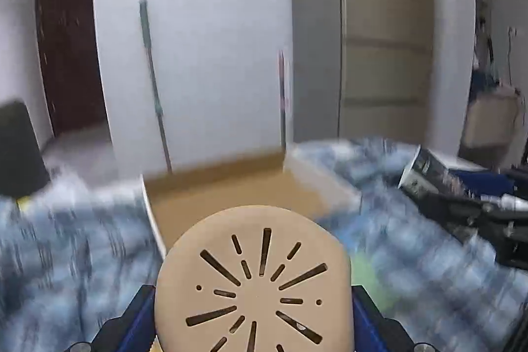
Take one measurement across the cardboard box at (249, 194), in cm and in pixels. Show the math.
Real size ≈ 25.9 cm
Edge pixels: (149, 218), (333, 174)
Apparent size = √((333 - 149)² + (218 - 174)²) = 189 px
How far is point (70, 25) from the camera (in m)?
2.762
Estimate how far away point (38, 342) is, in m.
0.209
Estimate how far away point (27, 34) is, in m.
2.397
